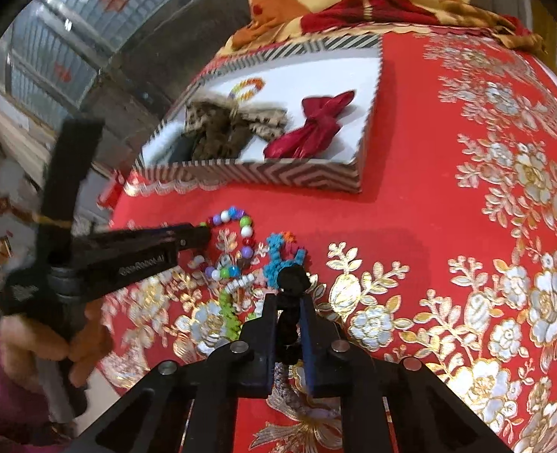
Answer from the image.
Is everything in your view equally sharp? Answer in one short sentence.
No, the hand and the background at the left are blurry, while the table is fairly sharp.
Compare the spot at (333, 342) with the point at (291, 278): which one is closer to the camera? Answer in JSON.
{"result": "spot at (333, 342)"}
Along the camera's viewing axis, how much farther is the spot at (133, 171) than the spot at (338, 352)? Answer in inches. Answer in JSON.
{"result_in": 11.5}
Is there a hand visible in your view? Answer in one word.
Yes
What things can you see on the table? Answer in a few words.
Beaded bracelets, a box, scrunchies, a patterned tablecloth
